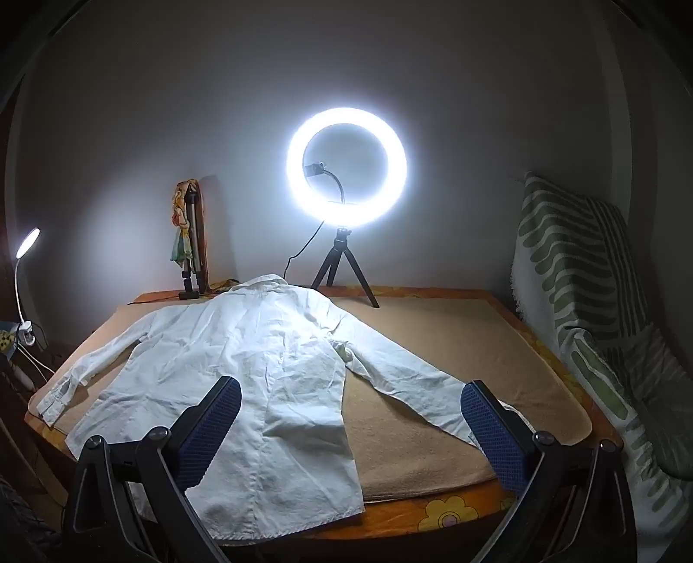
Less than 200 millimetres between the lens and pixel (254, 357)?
no
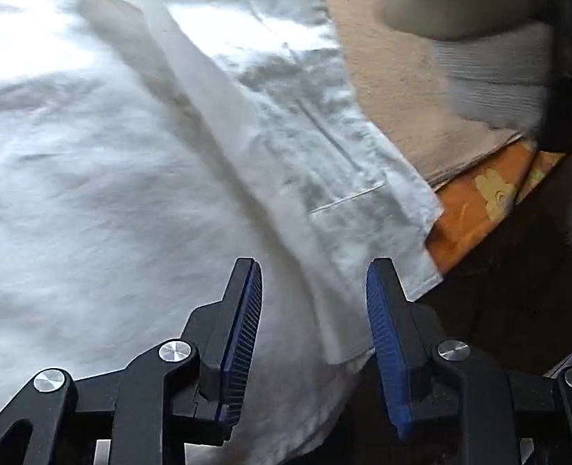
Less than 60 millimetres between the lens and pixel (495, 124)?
no
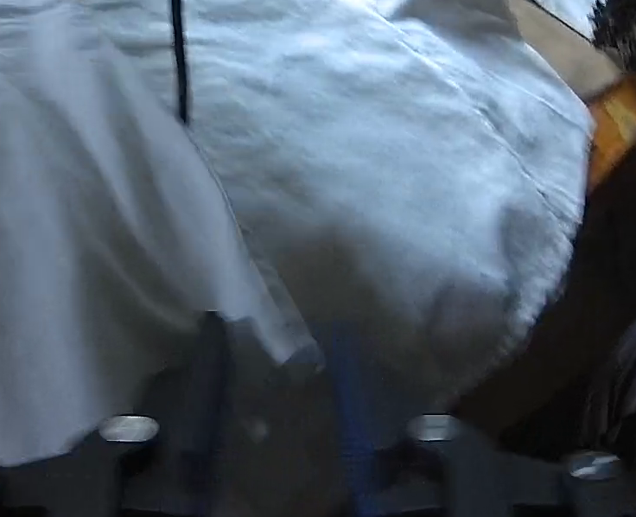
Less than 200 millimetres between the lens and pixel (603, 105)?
no
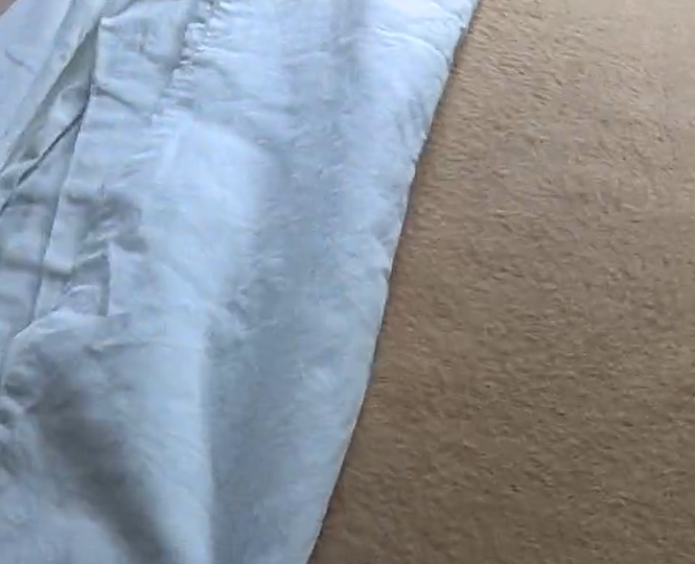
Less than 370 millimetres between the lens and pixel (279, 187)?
yes
